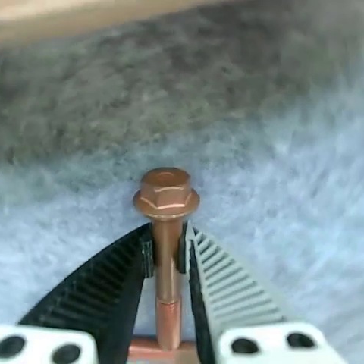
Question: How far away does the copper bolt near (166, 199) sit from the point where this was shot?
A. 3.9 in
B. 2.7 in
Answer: A. 3.9 in

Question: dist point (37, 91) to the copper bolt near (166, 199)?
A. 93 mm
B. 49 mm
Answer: B. 49 mm

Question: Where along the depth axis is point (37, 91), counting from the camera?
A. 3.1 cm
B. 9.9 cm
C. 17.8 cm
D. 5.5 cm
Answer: B. 9.9 cm

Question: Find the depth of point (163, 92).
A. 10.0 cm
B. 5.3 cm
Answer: A. 10.0 cm

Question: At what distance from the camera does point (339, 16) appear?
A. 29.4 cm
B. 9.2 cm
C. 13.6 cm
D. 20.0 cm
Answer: B. 9.2 cm

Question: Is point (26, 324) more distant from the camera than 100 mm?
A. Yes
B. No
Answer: B. No

